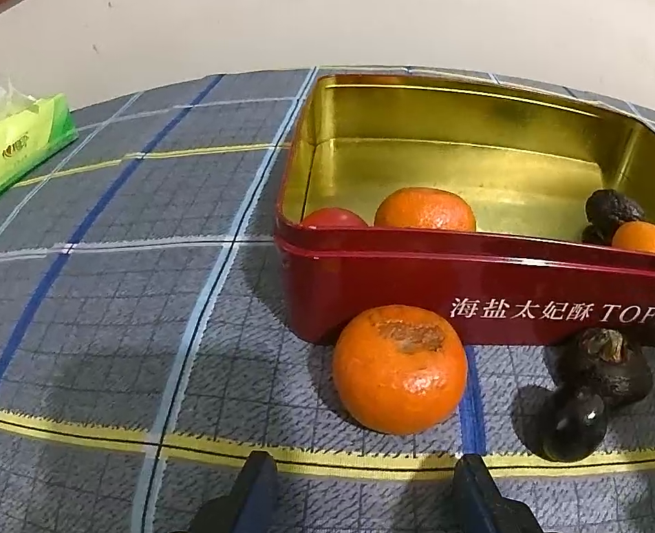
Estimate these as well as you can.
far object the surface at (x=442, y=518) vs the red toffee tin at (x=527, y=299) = the red toffee tin at (x=527, y=299)
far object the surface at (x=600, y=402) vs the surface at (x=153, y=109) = the surface at (x=153, y=109)
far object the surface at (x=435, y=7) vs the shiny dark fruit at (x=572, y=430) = the surface at (x=435, y=7)
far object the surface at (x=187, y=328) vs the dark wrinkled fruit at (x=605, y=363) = the surface at (x=187, y=328)
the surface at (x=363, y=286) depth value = 13.6 cm
